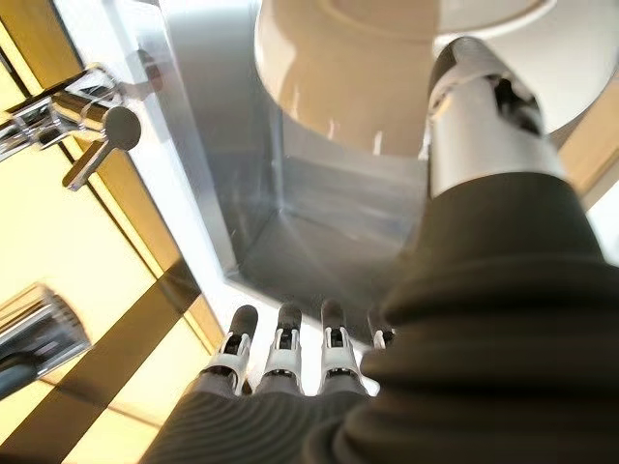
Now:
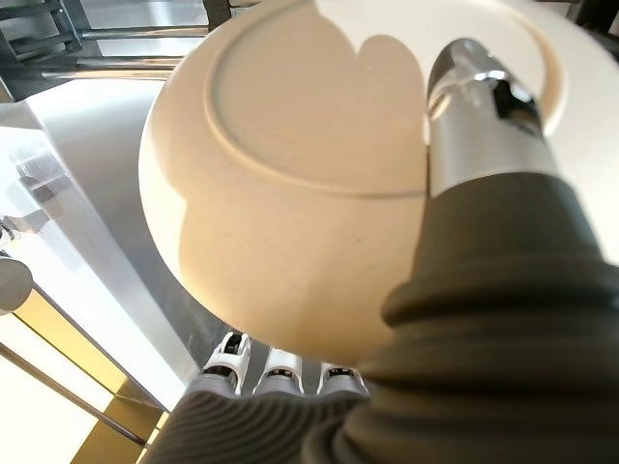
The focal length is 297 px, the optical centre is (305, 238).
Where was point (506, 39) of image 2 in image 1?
out of view
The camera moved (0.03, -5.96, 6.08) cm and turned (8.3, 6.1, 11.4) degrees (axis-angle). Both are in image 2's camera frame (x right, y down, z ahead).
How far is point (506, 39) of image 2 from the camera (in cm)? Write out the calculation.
Same point in image 1: out of view, so can't triangulate
Estimated depth: about 11.5 cm
